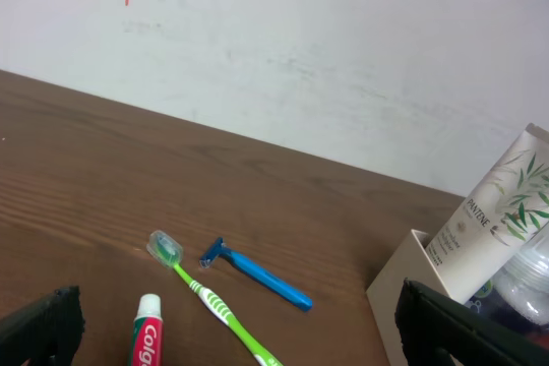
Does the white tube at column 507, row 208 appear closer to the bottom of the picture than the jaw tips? No.
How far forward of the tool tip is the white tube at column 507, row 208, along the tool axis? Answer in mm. 138 mm in the pointing direction.
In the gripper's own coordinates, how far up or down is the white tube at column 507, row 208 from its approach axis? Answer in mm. It's 50 mm down in the gripper's frame.
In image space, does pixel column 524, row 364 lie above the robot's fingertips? No.
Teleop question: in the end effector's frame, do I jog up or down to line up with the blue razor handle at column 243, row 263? It's down in the gripper's frame.
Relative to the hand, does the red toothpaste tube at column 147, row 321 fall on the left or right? I'm going with left.
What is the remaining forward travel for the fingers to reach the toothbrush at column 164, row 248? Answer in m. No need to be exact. I'd say 0.18 m.
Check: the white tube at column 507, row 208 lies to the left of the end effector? no
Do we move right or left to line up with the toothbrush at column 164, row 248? The answer is left.
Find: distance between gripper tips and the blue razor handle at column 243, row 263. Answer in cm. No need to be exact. 24 cm away.
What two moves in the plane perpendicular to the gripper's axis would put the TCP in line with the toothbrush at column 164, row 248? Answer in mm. Go 66 mm left and 121 mm down.
